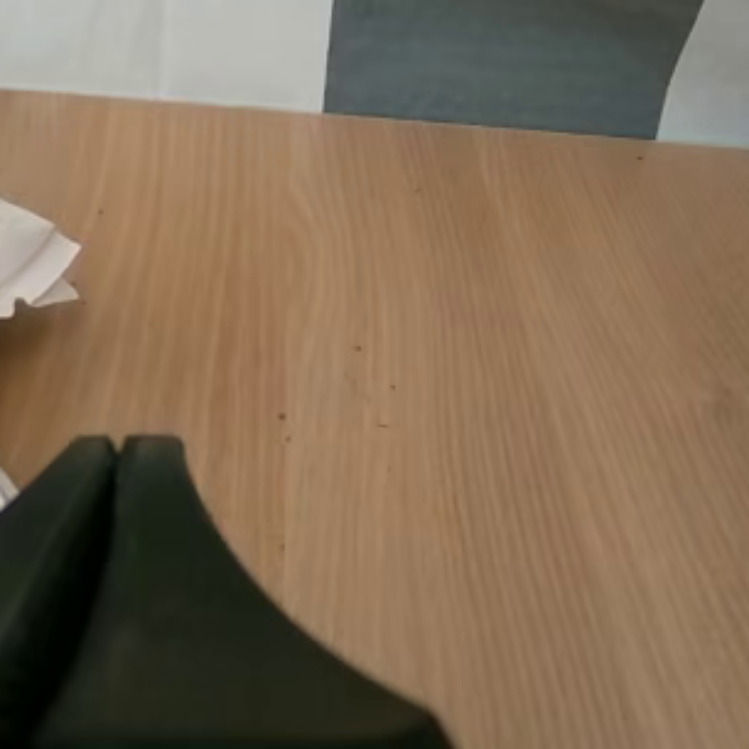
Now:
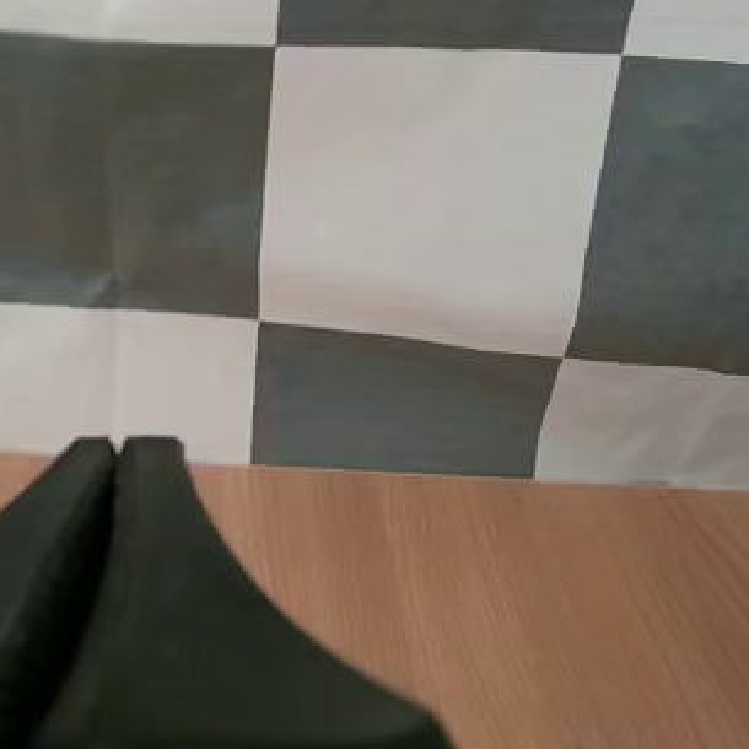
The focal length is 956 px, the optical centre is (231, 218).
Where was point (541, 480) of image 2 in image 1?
[665, 140]
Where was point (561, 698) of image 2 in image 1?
[699, 342]
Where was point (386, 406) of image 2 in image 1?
[488, 43]
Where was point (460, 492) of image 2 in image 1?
[569, 148]
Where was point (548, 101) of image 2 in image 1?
out of view
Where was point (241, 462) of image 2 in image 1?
[312, 111]
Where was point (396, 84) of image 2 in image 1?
out of view
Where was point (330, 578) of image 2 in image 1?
[418, 219]
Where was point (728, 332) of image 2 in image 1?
out of view
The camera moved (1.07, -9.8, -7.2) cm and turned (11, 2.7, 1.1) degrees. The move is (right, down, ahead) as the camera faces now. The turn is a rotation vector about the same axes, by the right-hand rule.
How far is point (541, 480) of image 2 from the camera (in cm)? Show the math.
In image 1: (665, 140)
Lens distortion: small
Without the rotation = (665, 140) rotated by (-11, -2.7, -1.1) degrees = (613, 316)
Disparity in y = 316 − 480 = -164 px
Pixels from centre = 316 − 218 = 98 px
Depth = (focal length × move down − pixels from centre × move ahead) ÷ disparity = (956 × (-9.8) − 98 × (-7.2)) ÷ (-164) = (-9368.8 − (-705.6)) ÷ (-164) = -8663.2 ÷ (-164) = 52.8 cm
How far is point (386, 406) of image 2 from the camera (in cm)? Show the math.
In image 1: (488, 43)
Lens distortion: small
Without the rotation = (488, 43) rotated by (-11, -2.7, -1.1) degrees = (435, 225)
Disparity in y = 225 − 406 = -181 px
Pixels from centre = 225 − 218 = 7 px
Depth = (focal length × move down − pixels from centre × move ahead) ÷ disparity = (956 × (-9.8) − 7 × (-7.2)) ÷ (-181) = (-9368.8 − (-50.4)) ÷ (-181) = -9318.4 ÷ (-181) = 51.5 cm
